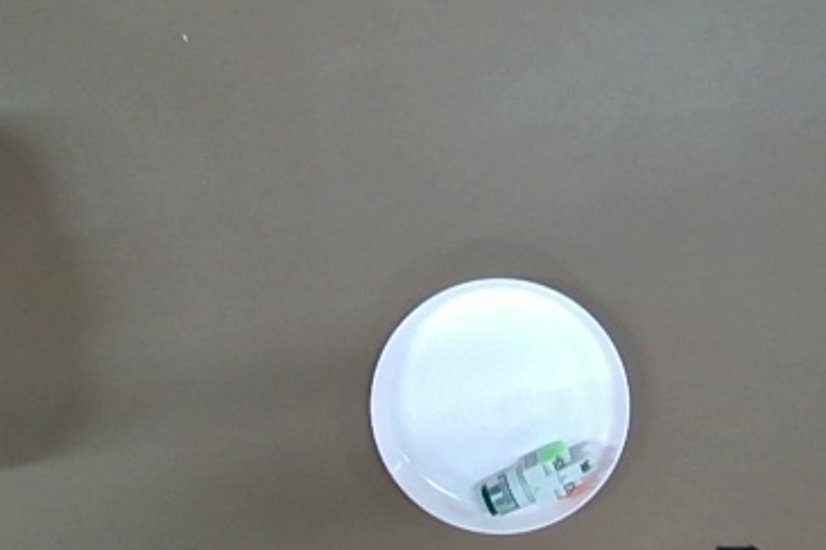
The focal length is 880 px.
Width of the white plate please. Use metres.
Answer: 0.183m.
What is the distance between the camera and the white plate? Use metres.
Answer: 0.636m.
